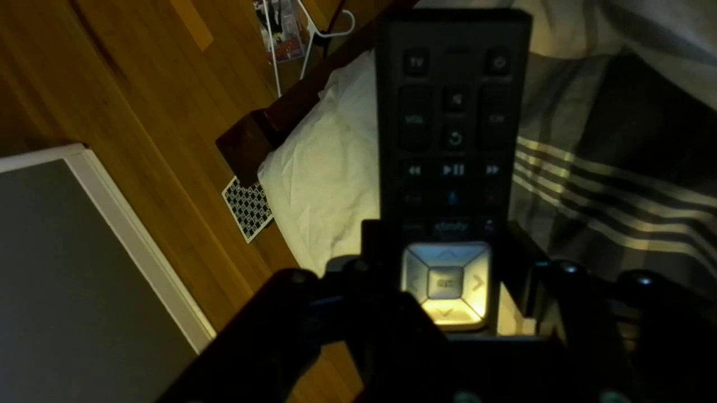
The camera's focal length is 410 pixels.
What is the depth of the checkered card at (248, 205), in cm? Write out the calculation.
Actual size ~ 19.1 cm
Opposite edges: (234, 177), (261, 229)
Apparent size = sqrt((261 - 234)**2 + (229 - 177)**2) = 59 px
Distance from the camera = focal length * actual size / apparent size = 410 * 19.1 / 59 = 132.7 cm
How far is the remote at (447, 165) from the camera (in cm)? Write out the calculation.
Actual size ~ 4.4 cm
Opposite edges: (379, 157), (511, 174)
Apparent size = sqrt((511 - 379)**2 + (174 - 157)**2) = 133 px
Distance from the camera = focal length * actual size / apparent size = 410 * 4.4 / 133 = 13.6 cm
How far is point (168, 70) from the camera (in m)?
1.29
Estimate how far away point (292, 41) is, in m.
1.07
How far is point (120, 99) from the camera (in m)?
1.41
